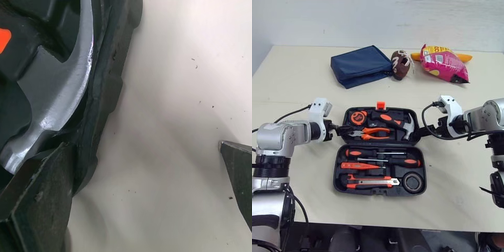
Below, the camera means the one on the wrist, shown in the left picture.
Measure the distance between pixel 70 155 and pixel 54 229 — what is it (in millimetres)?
28

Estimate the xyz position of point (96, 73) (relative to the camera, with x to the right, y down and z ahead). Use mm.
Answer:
(-12, -21, 83)

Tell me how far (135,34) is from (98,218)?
0.10 metres

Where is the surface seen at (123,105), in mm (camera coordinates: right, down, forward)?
(-1, -11, 111)

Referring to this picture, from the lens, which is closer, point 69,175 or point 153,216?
point 69,175

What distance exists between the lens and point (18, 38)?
0.10 m

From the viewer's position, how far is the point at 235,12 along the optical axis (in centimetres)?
9.5

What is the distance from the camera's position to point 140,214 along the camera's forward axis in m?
0.11

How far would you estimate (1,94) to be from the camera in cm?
12.6

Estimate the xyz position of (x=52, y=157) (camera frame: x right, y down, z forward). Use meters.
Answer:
(-0.025, 0.011, 0.072)

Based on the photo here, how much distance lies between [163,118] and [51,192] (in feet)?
0.21

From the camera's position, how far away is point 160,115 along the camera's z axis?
106mm

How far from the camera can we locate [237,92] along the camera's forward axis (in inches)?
3.75

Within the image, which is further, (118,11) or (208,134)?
(208,134)

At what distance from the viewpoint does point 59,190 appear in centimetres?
7.4

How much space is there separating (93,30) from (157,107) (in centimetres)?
4.8

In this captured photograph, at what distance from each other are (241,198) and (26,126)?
0.362 feet

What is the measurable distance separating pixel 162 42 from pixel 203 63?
0.077 ft

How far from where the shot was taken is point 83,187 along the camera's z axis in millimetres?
97

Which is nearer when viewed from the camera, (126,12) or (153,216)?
(126,12)

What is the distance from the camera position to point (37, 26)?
0.10m
